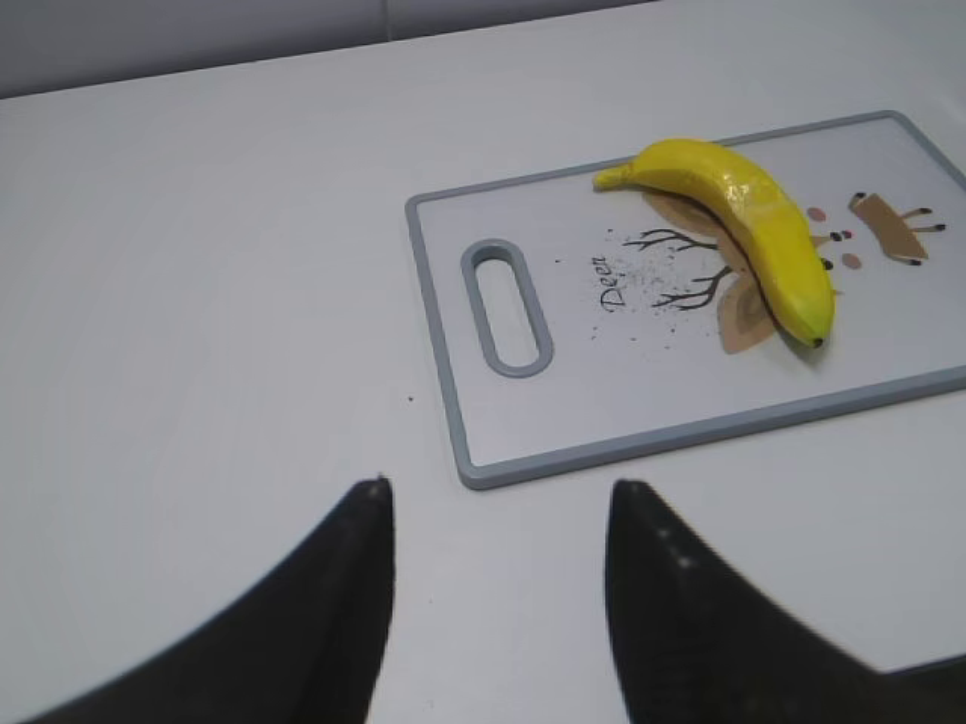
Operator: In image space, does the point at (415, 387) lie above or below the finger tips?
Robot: Above.
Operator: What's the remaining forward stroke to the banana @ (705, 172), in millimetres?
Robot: 374 mm.
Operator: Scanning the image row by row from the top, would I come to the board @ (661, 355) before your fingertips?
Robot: Yep.
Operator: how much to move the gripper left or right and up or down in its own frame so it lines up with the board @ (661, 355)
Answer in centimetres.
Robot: 9.4 cm right, 8.1 cm down.
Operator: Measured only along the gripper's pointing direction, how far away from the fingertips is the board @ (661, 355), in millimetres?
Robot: 285 mm.
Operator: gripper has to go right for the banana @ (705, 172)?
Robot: Yep.
